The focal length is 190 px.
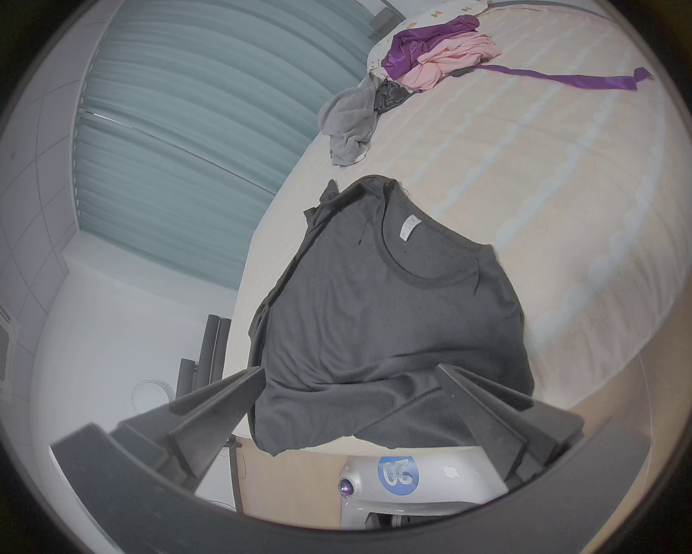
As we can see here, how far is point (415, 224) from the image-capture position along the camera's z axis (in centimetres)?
20.3

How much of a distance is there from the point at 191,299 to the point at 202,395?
2.75 m

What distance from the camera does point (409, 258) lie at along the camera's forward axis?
20.2 centimetres

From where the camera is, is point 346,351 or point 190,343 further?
point 190,343

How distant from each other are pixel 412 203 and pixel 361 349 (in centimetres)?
18.8

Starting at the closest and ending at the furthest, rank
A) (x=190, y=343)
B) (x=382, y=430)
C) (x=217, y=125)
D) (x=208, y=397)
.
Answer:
(x=208, y=397)
(x=382, y=430)
(x=217, y=125)
(x=190, y=343)

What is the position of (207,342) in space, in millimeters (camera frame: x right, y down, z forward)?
(-1699, 804, 1904)

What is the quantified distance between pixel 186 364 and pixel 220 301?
0.94 m

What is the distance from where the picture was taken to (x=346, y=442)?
17.9 centimetres

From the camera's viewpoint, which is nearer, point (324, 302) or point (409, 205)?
point (409, 205)

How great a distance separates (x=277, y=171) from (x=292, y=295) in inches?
58.63

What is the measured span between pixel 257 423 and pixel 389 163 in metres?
0.61

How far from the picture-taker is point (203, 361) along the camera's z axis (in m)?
1.74

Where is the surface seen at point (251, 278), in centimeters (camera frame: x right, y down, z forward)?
(-46.9, 0.5, 86.8)

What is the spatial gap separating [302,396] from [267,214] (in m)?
1.29

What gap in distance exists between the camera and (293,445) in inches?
9.35

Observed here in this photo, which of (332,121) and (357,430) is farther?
(332,121)

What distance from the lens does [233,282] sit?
2.36 meters

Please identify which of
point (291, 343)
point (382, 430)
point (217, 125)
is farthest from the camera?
point (217, 125)

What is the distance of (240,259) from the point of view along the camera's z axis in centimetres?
210.8

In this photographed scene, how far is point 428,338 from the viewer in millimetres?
150

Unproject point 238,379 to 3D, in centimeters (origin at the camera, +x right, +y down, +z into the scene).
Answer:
(-4.9, 4.7, 7.2)

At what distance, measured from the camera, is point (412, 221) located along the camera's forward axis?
0.684 feet
